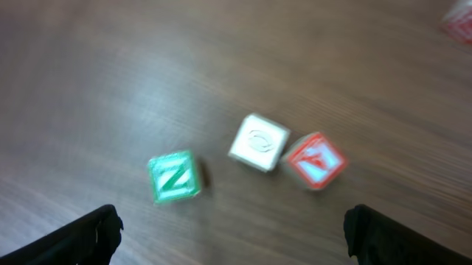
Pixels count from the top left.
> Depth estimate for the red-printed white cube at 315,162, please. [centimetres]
Maybe 16.1 cm.
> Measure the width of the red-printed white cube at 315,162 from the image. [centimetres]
About 3.3 cm across.
